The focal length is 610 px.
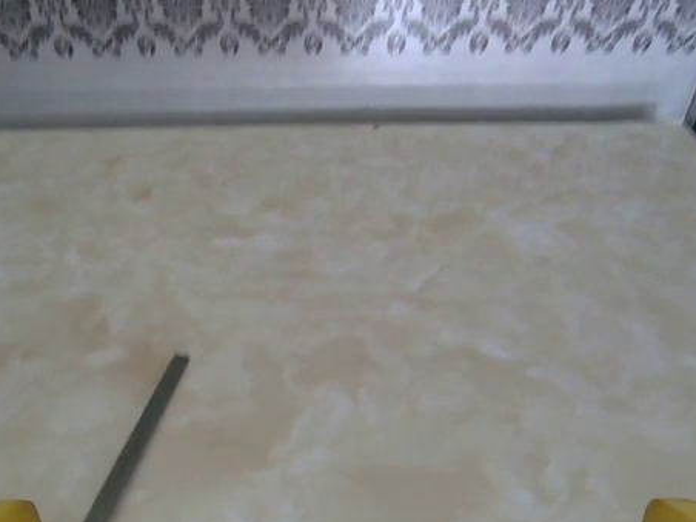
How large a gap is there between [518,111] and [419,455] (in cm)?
32.6

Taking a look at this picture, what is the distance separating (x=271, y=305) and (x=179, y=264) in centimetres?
6.0

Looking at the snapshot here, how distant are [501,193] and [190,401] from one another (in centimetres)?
22.4

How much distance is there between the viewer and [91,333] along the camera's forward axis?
279mm

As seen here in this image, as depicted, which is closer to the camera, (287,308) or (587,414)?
(587,414)

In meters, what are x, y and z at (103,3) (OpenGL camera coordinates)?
(-0.166, 0.174, -0.419)

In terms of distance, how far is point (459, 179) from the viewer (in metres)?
0.39

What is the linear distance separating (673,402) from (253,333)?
185mm

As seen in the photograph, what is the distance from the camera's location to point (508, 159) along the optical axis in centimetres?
40.3

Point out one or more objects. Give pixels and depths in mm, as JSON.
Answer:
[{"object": "screwdriver", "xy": [123, 481], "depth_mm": 219}]

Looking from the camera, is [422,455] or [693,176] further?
[693,176]

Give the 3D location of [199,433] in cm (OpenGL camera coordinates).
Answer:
(-6.0, -6.9, -23.8)

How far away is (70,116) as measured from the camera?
1.521 ft

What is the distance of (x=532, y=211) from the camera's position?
357 millimetres

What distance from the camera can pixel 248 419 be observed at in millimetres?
243

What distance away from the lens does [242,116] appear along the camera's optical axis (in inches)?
18.49

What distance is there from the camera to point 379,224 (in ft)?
1.14

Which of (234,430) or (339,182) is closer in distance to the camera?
(234,430)
